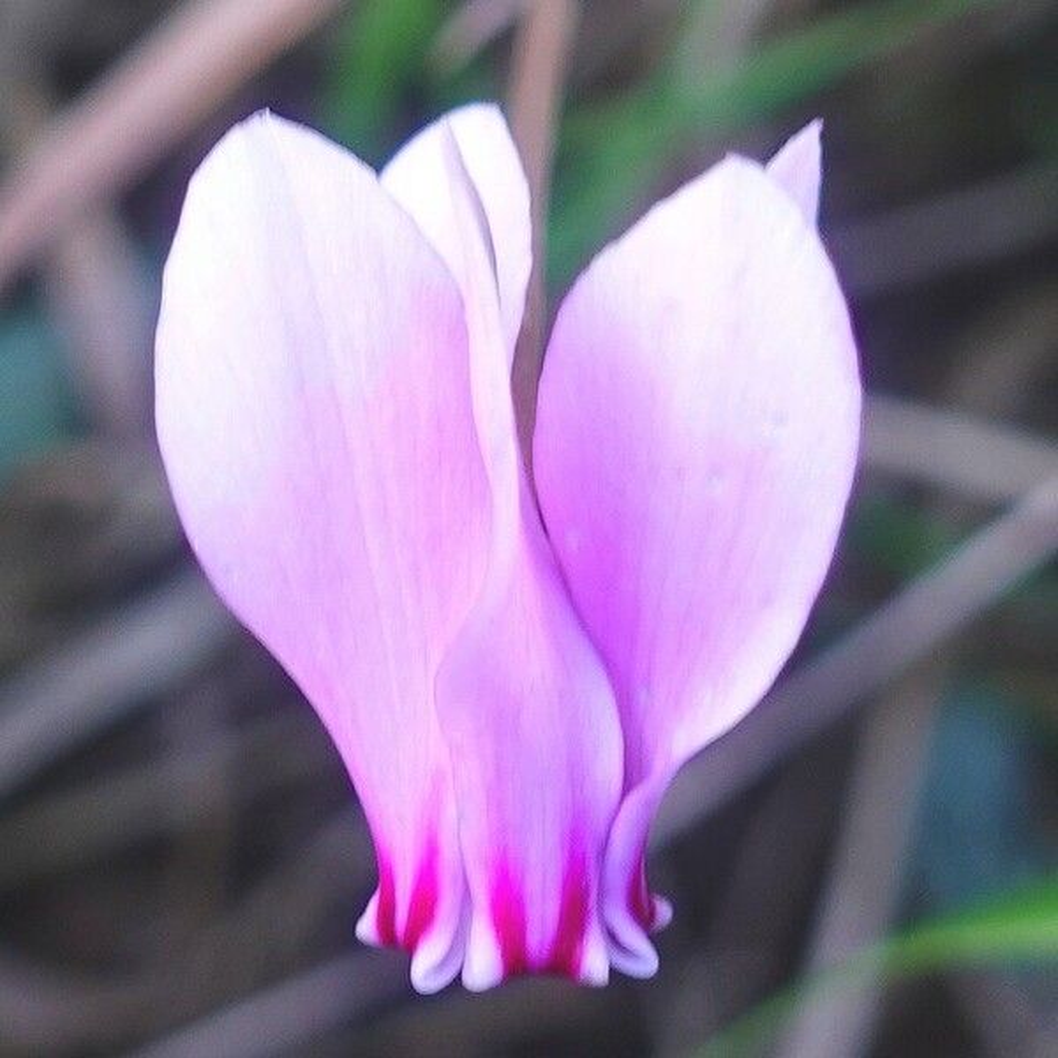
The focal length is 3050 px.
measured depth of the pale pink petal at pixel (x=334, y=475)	7.4 cm
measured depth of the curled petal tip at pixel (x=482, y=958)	7.8 cm
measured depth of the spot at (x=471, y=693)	7.5 cm
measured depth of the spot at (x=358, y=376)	7.3 cm
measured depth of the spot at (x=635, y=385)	7.3 cm
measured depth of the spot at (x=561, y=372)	7.4 cm
